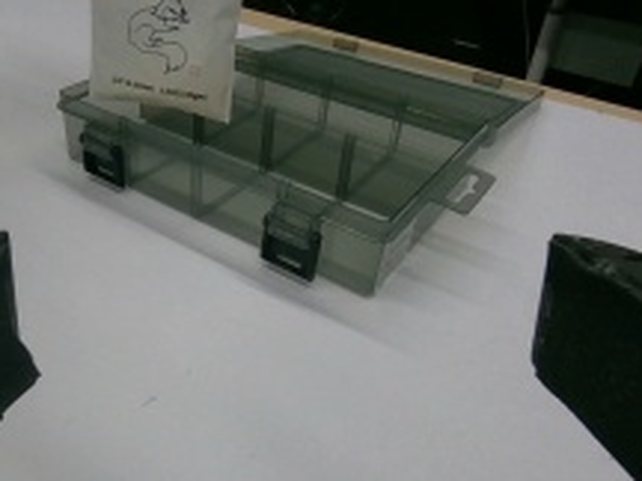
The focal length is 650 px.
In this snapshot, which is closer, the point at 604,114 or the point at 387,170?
the point at 387,170

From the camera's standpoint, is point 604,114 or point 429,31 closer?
point 604,114

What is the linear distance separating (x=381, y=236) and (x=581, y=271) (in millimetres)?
174

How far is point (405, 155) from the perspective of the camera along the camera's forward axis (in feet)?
1.265

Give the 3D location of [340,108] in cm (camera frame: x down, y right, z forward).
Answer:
(-8.1, 1.0, 39.8)

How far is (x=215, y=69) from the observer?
1.015ft

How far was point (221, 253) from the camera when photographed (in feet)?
0.995

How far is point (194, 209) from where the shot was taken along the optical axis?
0.318 meters

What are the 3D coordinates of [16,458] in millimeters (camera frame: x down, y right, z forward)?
(71, -99, 199)

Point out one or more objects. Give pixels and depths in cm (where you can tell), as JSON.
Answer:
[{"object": "small white packet", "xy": [167, 25], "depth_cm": 30.4}, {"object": "smoky grey plastic compartment box", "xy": [364, 206]}]

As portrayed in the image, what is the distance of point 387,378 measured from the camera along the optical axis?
25.3 cm

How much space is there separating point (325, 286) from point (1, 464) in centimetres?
15.1

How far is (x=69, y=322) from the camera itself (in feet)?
0.825

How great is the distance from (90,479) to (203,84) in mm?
193

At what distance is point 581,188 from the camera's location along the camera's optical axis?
0.399 meters

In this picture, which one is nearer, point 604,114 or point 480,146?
point 480,146

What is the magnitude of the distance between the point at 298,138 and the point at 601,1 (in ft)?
5.076

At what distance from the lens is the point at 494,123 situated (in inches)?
14.91
